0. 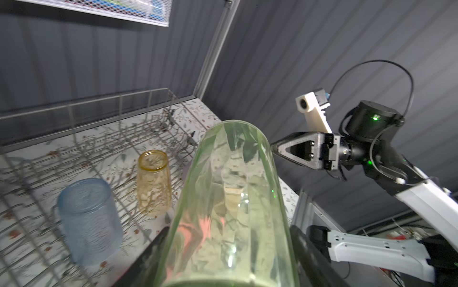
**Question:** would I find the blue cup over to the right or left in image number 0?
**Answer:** left

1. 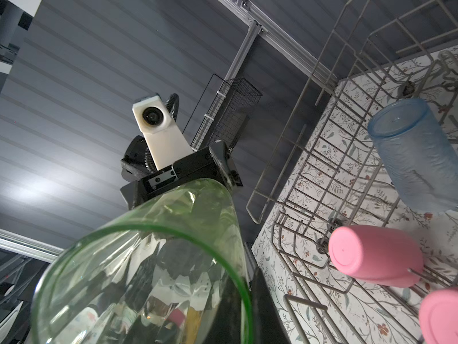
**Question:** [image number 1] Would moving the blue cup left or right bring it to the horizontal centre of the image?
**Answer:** left

